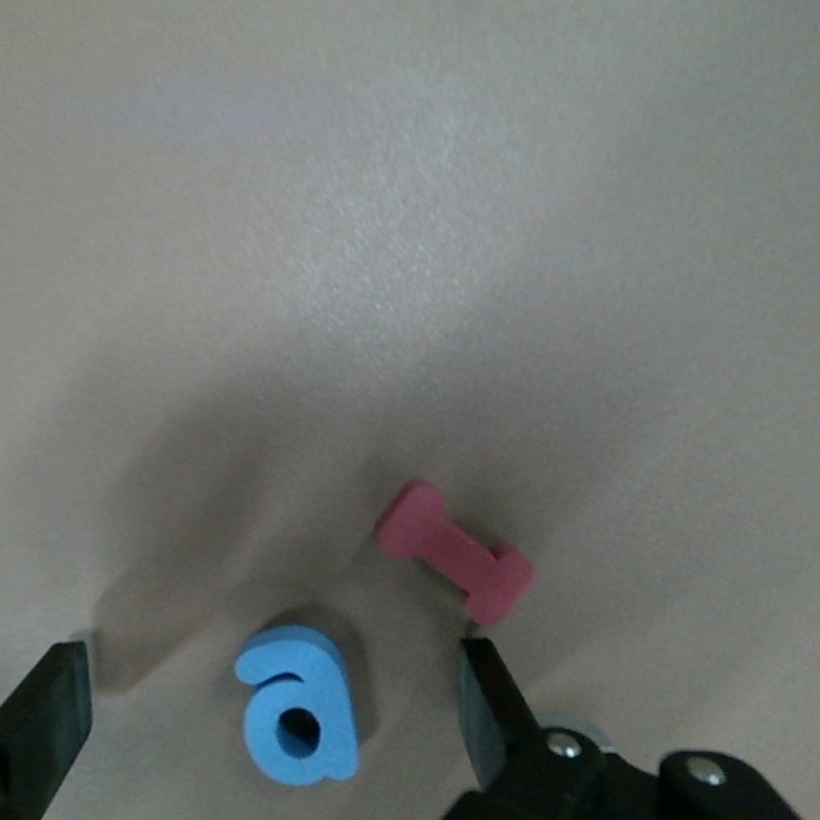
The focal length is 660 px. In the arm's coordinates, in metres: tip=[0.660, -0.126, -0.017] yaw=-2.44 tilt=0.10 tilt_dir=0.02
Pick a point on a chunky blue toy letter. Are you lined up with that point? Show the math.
Chunky blue toy letter: pixel (301, 721)
Where the gripper would land: (274, 653)
Gap right in the image ≈ 0.008 m
Gap up in the image ≈ -0.011 m
Image right, in the arm's axes = (cos(yaw), sin(yaw)) = (cos(-2.44), sin(-2.44)) = (-0.764, -0.645)
Image up, in the arm's axes = (-sin(yaw), cos(yaw)) = (0.645, -0.764)
Move = gap right * image right + gap up * image up = 0.008 * (-0.764, -0.645) + (-0.011) * (0.645, -0.764) = (-0.013, 0.003) m
New position = tip + move = (0.660, -0.126) + (-0.013, 0.003) = (0.647, -0.123) m
Distance to move = sqrt((-0.013)^2 + 0.003^2) = 0.013 m
Lined up (within 0.02 m)? 0.013 < 0.02, so yes
